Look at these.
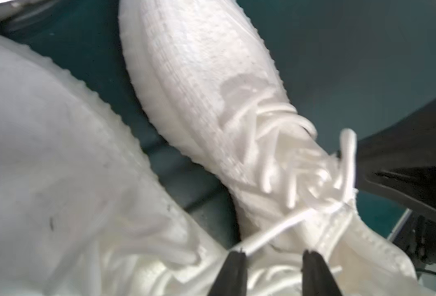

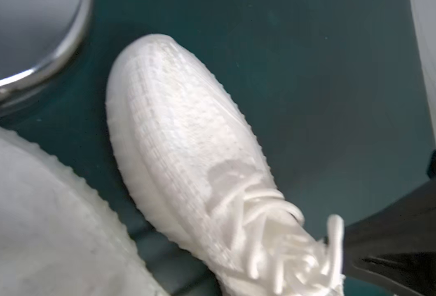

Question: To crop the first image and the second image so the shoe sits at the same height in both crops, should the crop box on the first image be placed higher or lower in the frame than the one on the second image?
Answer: higher

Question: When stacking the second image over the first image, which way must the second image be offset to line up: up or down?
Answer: up

